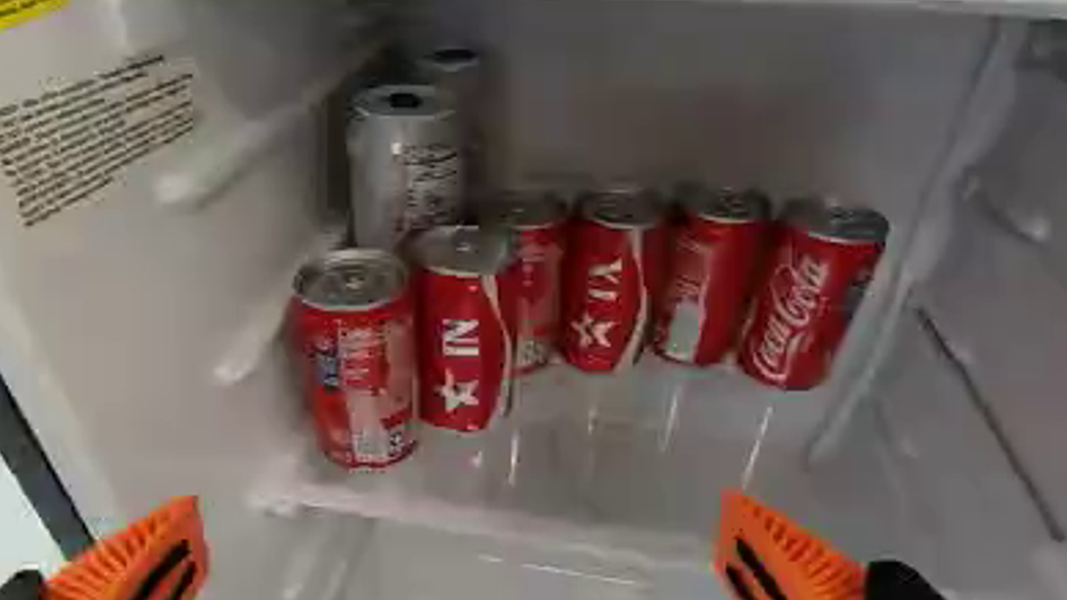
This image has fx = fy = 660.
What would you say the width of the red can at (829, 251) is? 0.048 m, roughly.
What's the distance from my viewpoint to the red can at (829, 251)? About 0.338 m from the camera.
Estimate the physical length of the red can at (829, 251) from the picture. close to 0.104 m
